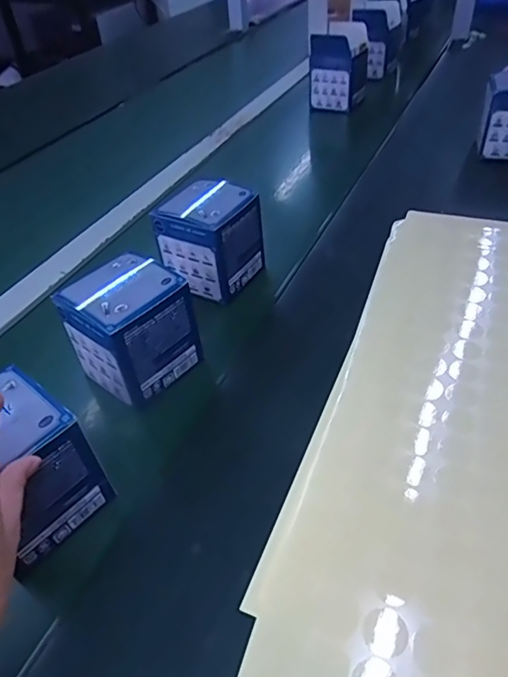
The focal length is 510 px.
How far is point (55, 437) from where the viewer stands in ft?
1.008

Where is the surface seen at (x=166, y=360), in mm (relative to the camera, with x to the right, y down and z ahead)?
(-75, 19, 432)

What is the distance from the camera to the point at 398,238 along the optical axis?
1.959 feet

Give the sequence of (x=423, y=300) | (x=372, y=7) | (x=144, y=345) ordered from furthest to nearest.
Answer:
(x=372, y=7) → (x=423, y=300) → (x=144, y=345)

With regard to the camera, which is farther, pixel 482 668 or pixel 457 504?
pixel 457 504

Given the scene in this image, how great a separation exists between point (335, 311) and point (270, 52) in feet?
4.609

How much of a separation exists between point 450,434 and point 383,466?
59 mm

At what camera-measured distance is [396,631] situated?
279mm

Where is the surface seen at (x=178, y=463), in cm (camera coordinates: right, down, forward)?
(-6.5, 10.9, 43.8)

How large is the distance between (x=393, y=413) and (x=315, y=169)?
75.9 centimetres

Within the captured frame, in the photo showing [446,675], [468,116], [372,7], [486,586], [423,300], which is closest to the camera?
[446,675]

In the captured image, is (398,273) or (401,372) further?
(398,273)

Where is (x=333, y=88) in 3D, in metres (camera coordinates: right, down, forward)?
(0.143, -0.451, 0.910)

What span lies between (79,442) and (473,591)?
0.831ft

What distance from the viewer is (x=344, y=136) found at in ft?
3.165

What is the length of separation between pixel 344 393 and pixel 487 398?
0.366ft

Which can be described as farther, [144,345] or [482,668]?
[144,345]

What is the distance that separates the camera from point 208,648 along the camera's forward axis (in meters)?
0.292

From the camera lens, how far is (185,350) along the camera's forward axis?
44.5 cm

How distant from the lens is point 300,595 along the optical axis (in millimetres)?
300

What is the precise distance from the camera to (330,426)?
0.389m

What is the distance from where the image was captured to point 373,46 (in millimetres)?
1009

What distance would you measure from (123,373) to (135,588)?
157 mm
